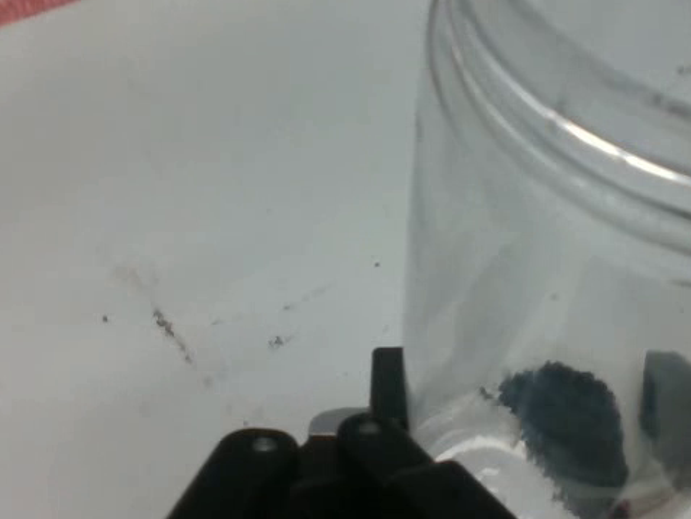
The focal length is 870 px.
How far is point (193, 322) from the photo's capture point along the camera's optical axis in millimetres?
443

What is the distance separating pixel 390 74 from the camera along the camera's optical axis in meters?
0.511

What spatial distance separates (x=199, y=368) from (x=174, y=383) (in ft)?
0.043

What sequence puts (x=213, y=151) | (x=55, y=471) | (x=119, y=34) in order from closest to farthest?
1. (x=55, y=471)
2. (x=213, y=151)
3. (x=119, y=34)

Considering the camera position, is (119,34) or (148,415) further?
(119,34)

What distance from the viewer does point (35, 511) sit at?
40.4cm

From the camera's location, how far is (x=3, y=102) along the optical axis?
56.6cm

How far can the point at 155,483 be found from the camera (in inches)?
15.70

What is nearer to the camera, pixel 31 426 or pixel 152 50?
pixel 31 426

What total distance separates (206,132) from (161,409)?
0.174m

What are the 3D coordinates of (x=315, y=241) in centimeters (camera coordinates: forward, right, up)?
(45.6, -1.6, 0.9)

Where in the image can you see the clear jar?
[613, 218]

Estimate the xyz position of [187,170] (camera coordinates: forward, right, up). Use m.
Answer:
(0.502, -0.090, 0.051)

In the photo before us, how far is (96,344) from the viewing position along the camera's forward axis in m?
0.448

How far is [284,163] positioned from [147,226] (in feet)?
0.271

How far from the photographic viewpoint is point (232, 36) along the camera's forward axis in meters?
0.558

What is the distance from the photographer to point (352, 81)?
515 millimetres

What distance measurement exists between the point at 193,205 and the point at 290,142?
6.5 cm
